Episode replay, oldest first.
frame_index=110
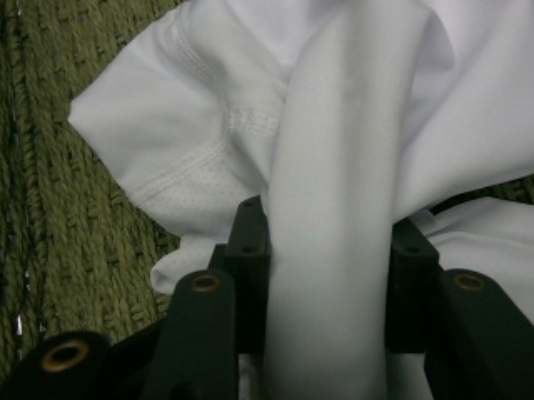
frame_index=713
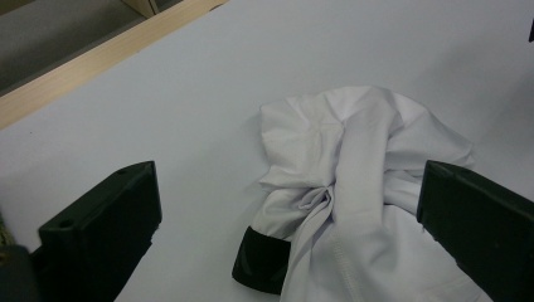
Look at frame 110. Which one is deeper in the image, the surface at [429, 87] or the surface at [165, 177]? Looks like the surface at [165, 177].
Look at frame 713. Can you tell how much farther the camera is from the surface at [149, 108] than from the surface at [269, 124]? It's 6.4 cm deeper.
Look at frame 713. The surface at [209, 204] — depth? Around 24.5 cm.
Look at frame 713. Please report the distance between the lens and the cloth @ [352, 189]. Roughly 18.0 cm.
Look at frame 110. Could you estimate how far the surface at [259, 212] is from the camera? I'd estimate 9.4 cm.
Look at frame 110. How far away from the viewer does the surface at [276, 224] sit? Roughly 8.2 cm.
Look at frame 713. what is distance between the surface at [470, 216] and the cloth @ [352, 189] 10.8 cm or so.
